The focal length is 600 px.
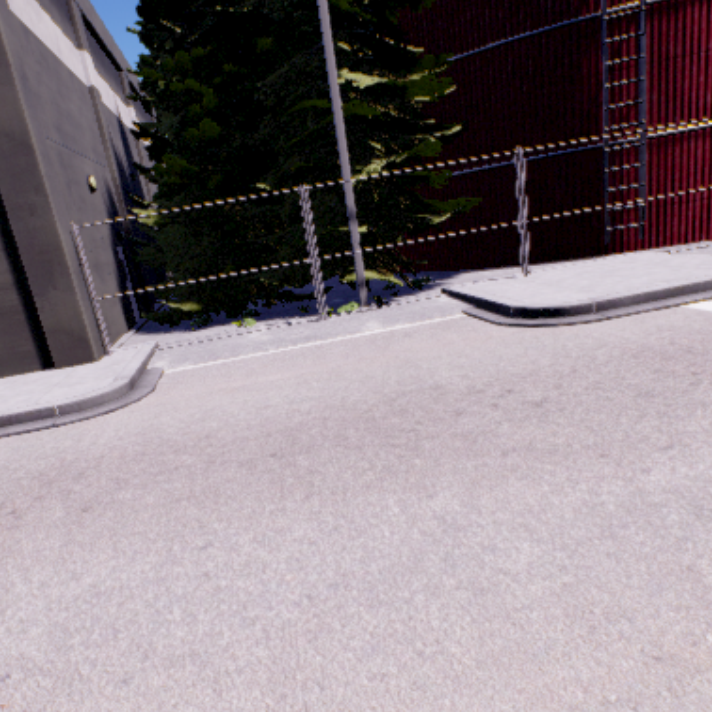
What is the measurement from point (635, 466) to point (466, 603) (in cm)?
240

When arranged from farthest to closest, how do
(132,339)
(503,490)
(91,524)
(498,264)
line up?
(498,264), (132,339), (91,524), (503,490)

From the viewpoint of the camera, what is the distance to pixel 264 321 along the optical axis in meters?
16.4

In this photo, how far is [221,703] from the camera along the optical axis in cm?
313

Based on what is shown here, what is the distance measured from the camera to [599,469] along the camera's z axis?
5.33 m

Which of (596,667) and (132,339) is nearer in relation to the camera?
(596,667)

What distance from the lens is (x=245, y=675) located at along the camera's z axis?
3328 mm

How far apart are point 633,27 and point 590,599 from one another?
17.4 meters

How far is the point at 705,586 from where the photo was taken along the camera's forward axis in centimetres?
363

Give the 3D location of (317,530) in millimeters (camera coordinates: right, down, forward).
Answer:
(-334, 1494, 4932)

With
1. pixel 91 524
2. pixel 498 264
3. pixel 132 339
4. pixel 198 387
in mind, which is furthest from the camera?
pixel 498 264

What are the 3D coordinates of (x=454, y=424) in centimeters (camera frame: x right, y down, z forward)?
(111, 83, 693)

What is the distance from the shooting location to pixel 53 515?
598 centimetres

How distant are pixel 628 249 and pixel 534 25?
6538mm

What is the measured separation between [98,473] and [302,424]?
2574 mm

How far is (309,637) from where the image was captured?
3.59 meters

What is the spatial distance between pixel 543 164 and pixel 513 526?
15.8 meters

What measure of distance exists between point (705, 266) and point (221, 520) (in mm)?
11752

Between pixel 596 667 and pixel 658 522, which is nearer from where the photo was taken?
pixel 596 667

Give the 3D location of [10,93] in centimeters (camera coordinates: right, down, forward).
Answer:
(-681, -505, 1207)

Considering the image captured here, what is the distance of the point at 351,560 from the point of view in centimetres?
441

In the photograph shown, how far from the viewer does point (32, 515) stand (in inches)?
239

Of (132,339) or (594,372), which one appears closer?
(594,372)
